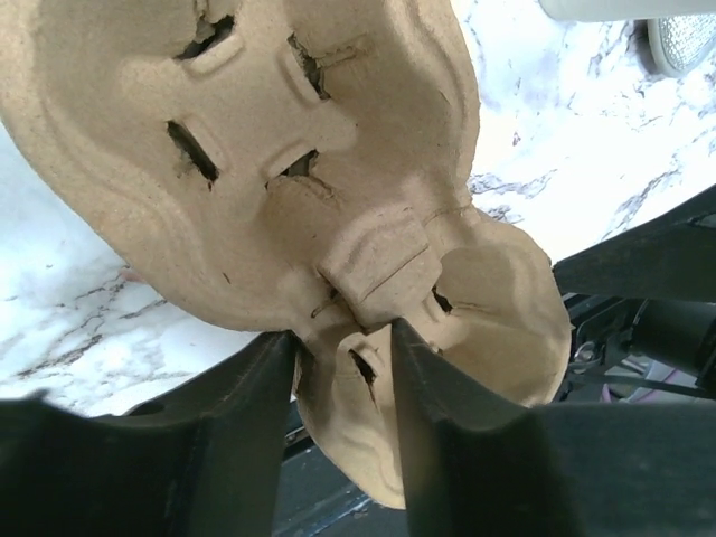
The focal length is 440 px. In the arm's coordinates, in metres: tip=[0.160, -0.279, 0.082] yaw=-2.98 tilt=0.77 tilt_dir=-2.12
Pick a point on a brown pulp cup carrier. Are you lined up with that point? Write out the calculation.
Brown pulp cup carrier: at (270, 153)
Going straight down, the gripper lands at: (342, 329)
Gap right in the picture ~ -0.013 m
Gap up in the picture ~ 0.058 m
Picture right, in the arm's axes = (cos(yaw), sin(yaw)) = (cos(-2.98), sin(-2.98)) = (-0.987, -0.161)
Picture up, in the arm's axes = (-sin(yaw), cos(yaw)) = (0.161, -0.987)
Move = gap right * picture right + gap up * picture up = -0.013 * (-0.987, -0.161) + 0.058 * (0.161, -0.987) = (0.022, -0.055) m
New position = tip + move = (0.160, -0.279) + (0.022, -0.055) = (0.182, -0.334) m
Distance to move = sqrt(0.022**2 + (-0.055)**2) = 0.059 m
Lined up (within 0.02 m)? 0.059 >= 0.02, so no
